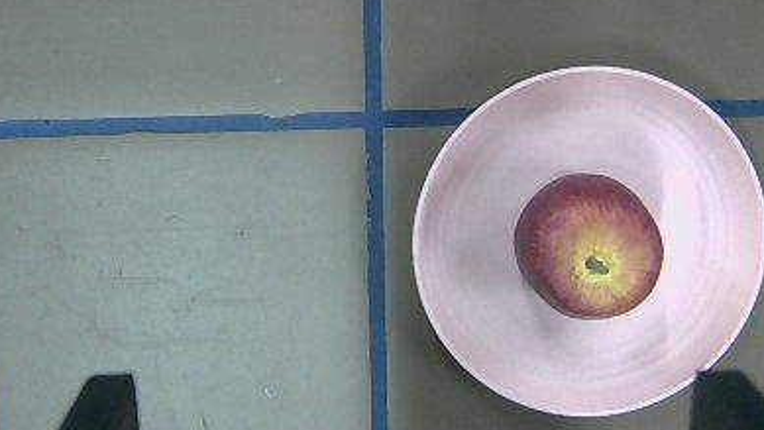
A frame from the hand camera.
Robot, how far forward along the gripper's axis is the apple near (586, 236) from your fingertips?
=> Close to 0.299m.
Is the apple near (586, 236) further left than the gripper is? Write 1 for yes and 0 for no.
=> 0
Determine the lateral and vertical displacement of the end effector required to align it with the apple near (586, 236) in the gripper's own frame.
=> You'd move 0.102m right and 0.054m down.
